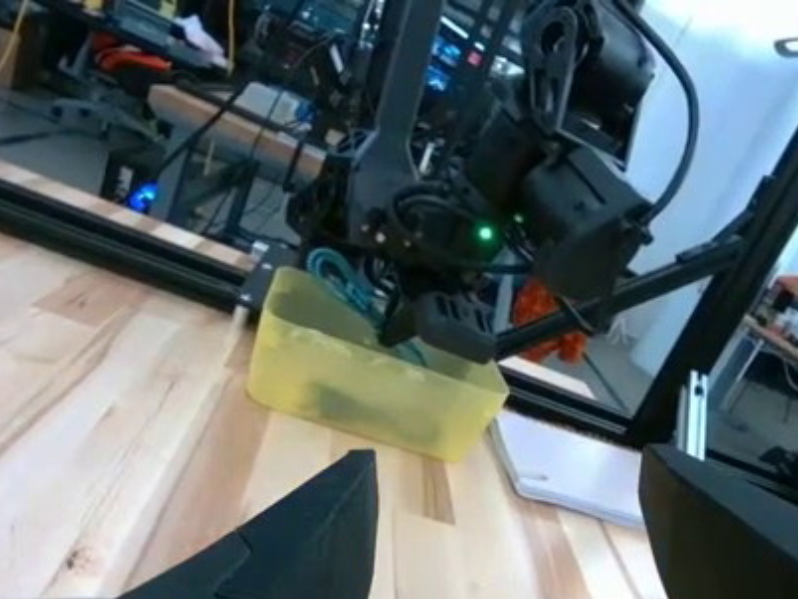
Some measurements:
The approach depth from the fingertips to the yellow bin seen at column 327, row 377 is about 310 millimeters.
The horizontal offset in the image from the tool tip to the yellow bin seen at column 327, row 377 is 94 millimeters to the left.
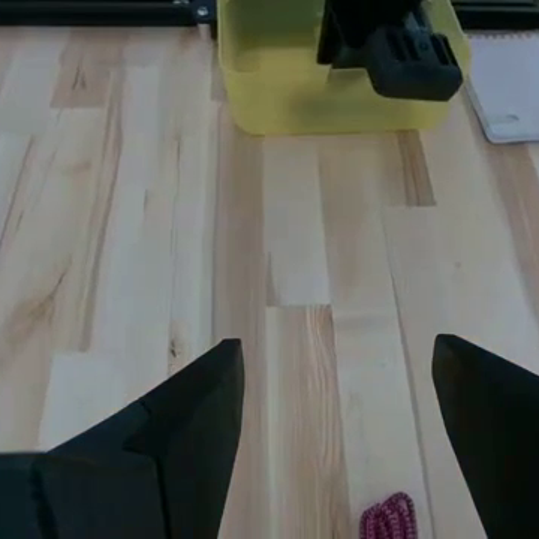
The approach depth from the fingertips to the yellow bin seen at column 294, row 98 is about 284 millimeters.
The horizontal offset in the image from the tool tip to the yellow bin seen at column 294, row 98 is 11 millimeters to the left.
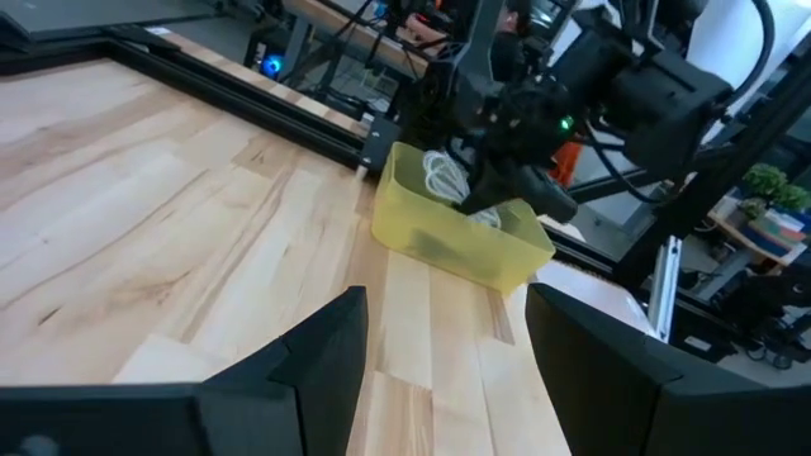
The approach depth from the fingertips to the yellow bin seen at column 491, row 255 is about 275 millimeters.
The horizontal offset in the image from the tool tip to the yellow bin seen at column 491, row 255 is 69 millimeters to the right.
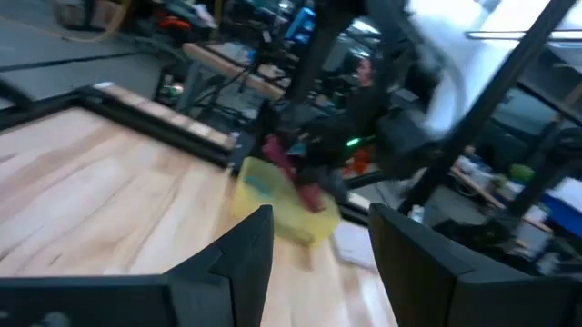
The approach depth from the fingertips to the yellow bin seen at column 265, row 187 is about 381 millimeters.
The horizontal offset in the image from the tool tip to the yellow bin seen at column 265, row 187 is 61 millimeters to the left.
